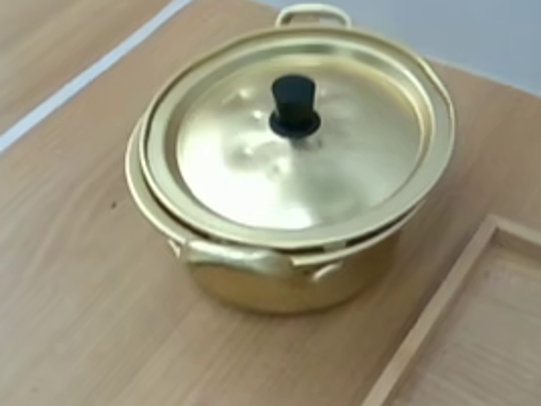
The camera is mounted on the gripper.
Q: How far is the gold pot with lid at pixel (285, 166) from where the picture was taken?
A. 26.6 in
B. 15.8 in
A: B. 15.8 in
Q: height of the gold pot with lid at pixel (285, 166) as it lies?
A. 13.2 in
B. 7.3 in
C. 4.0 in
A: C. 4.0 in
